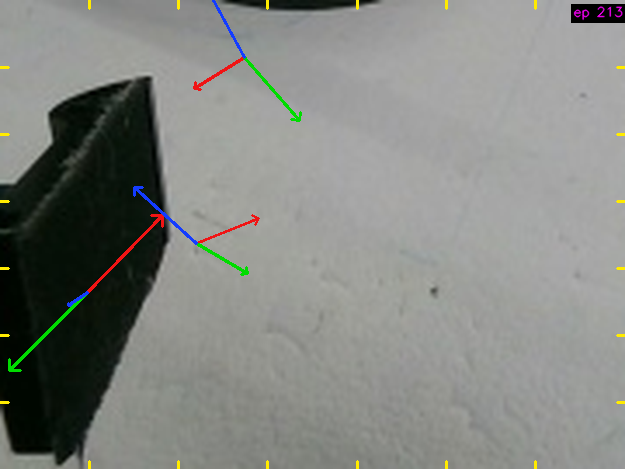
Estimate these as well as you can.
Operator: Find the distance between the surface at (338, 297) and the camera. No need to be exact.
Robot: about 19 centimetres
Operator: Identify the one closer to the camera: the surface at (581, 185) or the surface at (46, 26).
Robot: the surface at (581, 185)
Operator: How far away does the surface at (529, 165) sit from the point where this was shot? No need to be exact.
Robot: about 21 centimetres
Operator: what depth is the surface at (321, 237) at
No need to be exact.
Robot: about 20 centimetres
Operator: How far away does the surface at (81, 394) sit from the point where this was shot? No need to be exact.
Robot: about 9 centimetres
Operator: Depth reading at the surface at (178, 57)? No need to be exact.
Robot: about 24 centimetres
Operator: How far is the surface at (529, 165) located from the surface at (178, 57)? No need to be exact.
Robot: about 11 centimetres
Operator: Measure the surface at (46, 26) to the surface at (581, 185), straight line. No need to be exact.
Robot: about 17 centimetres
